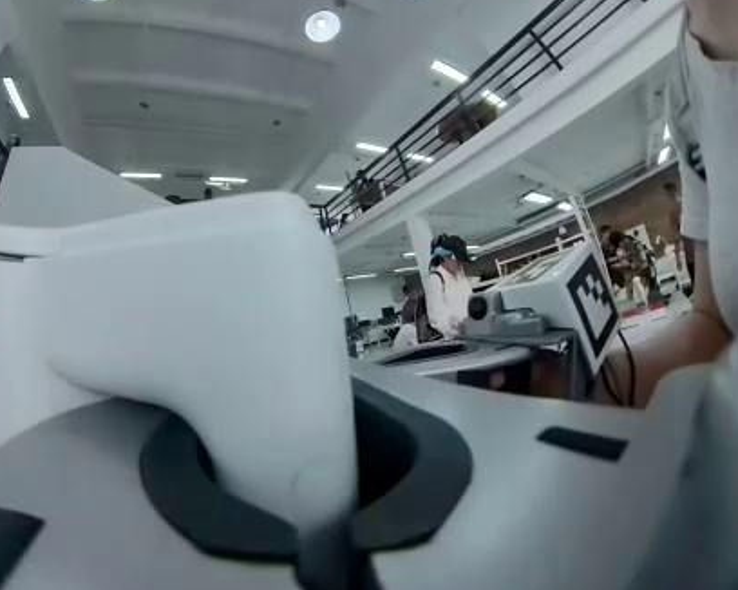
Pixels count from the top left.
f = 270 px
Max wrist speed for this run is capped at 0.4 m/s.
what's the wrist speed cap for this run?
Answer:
0.4 m/s
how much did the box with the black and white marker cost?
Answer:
can't tell from a photo
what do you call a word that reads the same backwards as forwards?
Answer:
It's called a palindrome, like 'level'.
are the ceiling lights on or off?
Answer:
on
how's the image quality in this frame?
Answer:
It's a bit soft and grainy, with wide-angle distortion bending the edges.
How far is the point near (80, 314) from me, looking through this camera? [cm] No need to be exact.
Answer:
roughly 5 centimetres
